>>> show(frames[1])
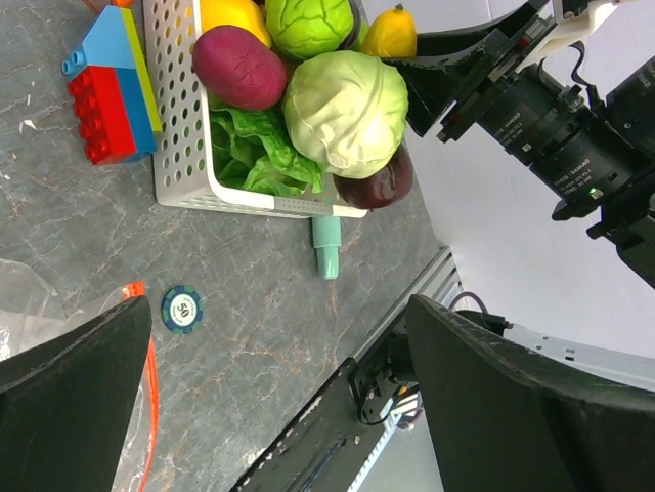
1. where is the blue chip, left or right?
Left.
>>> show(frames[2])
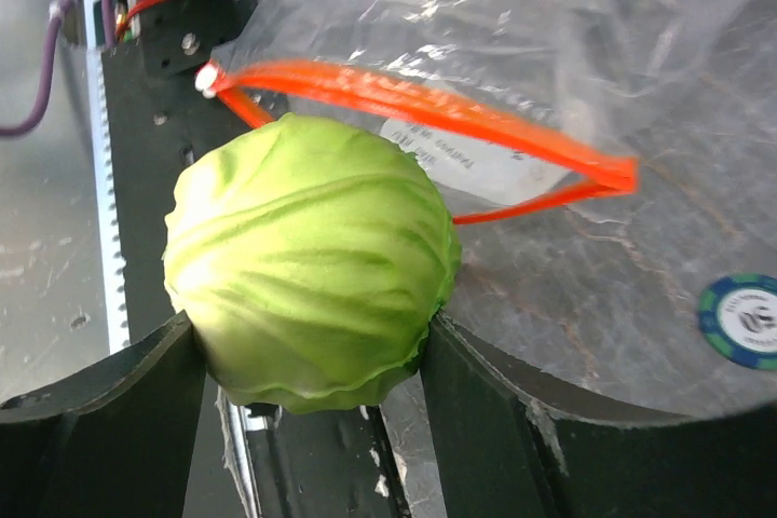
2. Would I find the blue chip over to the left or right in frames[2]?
Right.
